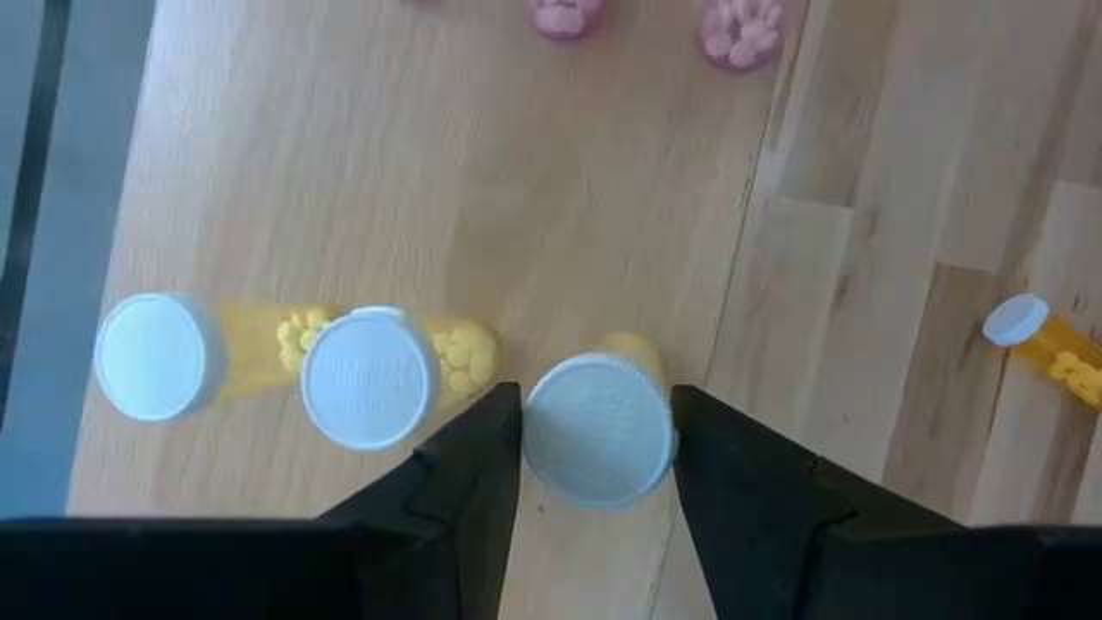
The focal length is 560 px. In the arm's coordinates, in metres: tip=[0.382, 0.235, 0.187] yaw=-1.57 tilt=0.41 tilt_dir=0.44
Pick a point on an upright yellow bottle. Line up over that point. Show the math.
Upright yellow bottle: pixel (598, 433)
Where the gripper would land: (606, 412)
Error right in the image ≈ 0.000 m
Error up in the image ≈ -0.001 m
Image right, in the arm's axes = (cos(yaw), sin(yaw)) = (cos(-1.57), sin(-1.57)) = (0.001, -1.000)
Image up, in the arm's axes = (-sin(yaw), cos(yaw)) = (1.000, 0.001)
Move = error right × image right + error up × image up = 0.000 × (0.001, -1.000) + (-0.001) × (1.000, 0.001) = (-0.001, 0.000) m
New position = tip + move = (0.382, 0.235) + (-0.001, 0.000) = (0.381, 0.235) m
Distance to move = √((-0.001)² + 0.000²) = 0.001 m
Lined up already (within 0.02 m)? 0.001 < 0.02, so yes
